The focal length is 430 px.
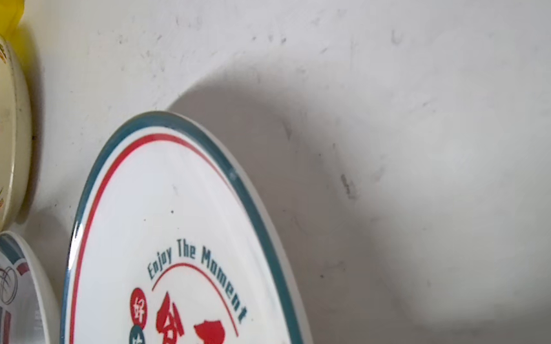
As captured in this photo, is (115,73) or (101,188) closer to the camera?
(101,188)

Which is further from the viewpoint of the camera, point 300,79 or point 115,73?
point 115,73

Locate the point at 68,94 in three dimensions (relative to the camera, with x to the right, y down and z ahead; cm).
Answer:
(-12.8, -4.3, 30.4)

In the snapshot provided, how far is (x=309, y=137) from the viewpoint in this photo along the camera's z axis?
13.1 centimetres

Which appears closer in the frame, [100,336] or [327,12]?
[327,12]

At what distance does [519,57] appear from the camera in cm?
8.7

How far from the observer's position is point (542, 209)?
0.080m

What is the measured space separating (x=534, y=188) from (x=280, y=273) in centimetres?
5.5

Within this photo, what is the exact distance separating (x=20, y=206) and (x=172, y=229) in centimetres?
27.4

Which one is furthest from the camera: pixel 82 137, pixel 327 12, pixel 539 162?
pixel 82 137

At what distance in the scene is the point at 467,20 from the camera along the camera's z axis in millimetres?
97

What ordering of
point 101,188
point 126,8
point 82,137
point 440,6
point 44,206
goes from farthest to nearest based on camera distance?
point 44,206
point 82,137
point 126,8
point 101,188
point 440,6

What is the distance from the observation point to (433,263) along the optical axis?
0.096 metres

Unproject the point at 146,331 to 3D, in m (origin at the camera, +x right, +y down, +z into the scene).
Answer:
(-0.055, 0.066, 0.189)

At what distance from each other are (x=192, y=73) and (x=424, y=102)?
4.33 inches

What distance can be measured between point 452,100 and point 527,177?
2.4 cm

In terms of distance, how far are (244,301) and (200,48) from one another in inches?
3.82

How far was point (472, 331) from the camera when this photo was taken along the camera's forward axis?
88mm

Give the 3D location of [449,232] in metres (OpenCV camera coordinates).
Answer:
(0.040, 0.013, 0.094)

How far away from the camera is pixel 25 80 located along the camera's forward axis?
1.159ft

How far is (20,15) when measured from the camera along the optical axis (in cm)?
40.1

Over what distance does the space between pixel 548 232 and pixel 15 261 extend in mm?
350

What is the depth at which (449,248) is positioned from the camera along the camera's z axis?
0.307ft
